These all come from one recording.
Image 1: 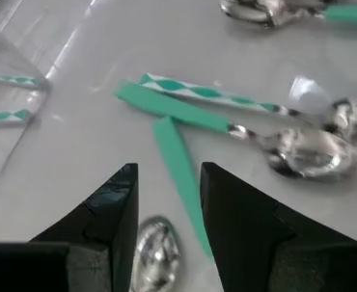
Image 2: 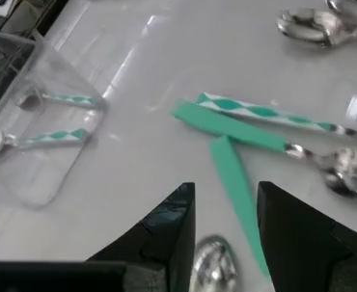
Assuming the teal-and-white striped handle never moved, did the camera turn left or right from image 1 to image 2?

left

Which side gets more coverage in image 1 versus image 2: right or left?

right

